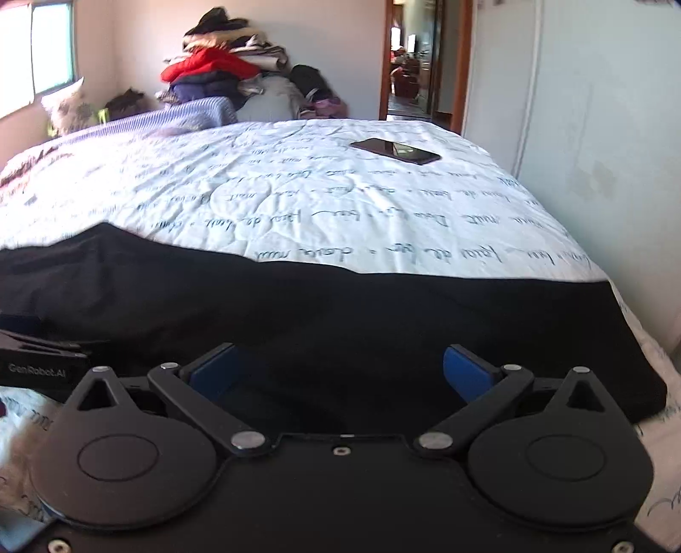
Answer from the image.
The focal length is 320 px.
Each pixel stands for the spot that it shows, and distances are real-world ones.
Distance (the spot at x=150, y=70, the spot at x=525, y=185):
318.0cm
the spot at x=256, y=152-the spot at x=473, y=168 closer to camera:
the spot at x=473, y=168
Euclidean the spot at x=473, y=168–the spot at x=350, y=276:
33.5cm
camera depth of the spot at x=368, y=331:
20.3cm
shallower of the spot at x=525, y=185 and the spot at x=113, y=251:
the spot at x=113, y=251
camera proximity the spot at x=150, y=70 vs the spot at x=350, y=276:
the spot at x=350, y=276
